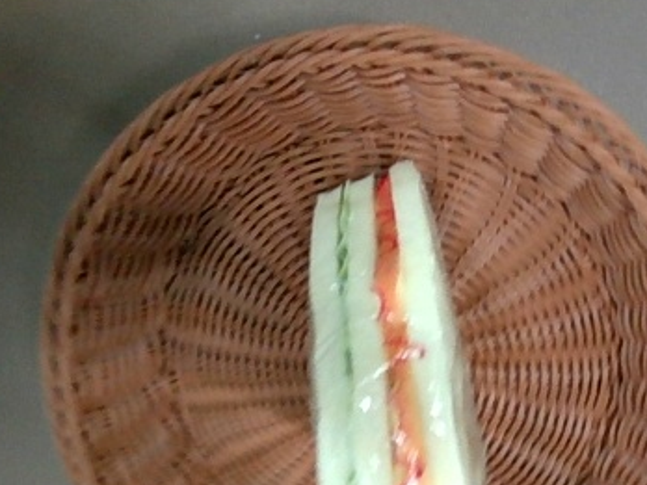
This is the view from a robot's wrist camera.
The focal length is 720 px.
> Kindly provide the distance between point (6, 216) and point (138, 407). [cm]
Around 11.6 cm, point to point.
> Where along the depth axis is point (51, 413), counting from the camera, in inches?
It's 13.1 in away.
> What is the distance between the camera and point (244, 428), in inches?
That's 14.1 in.
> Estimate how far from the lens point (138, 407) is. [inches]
Roughly 14.0 in from the viewpoint.
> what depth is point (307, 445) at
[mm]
353 mm.
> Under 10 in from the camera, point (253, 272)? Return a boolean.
False
